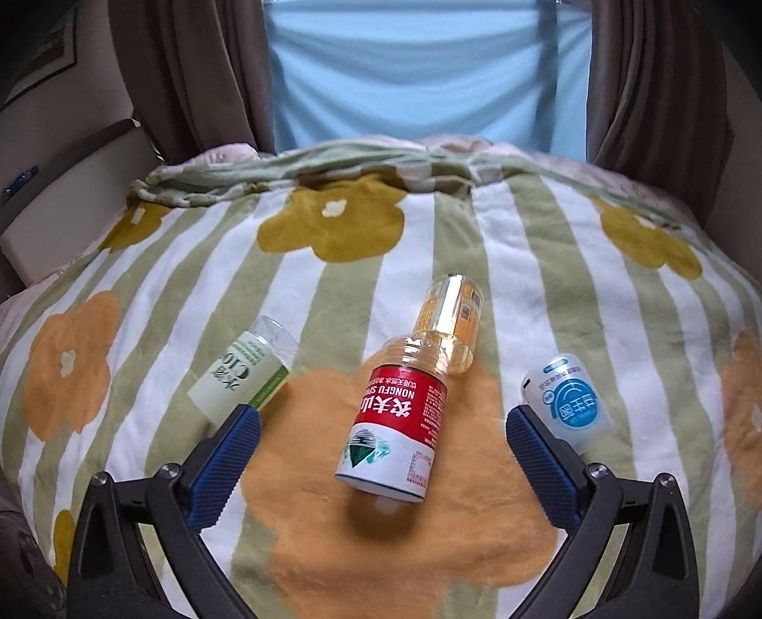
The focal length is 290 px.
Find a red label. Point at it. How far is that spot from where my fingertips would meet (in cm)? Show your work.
Where the fingertips would meet: pixel (381, 405), depth: about 12.9 cm
Red label: pixel (403, 398), depth: about 19.1 cm
Forward = object depth - fingertip depth = 19.1 - 12.9 = 6.2 cm
Right of the fingertips: about 1.5 cm
Down from the fingertips: about 1.3 cm
Total distance = sqrt(forward^2 + right^2 + down^2) = sqrt(6.2^2 + 1.5^2 + 1.3^2) = 6.5 cm
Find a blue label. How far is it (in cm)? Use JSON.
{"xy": [575, 403], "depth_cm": 16.2}
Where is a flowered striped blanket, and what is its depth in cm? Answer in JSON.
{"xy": [329, 239], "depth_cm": 39.5}
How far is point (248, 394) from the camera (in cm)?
21.8
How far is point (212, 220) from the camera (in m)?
0.47
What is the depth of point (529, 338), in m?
0.27
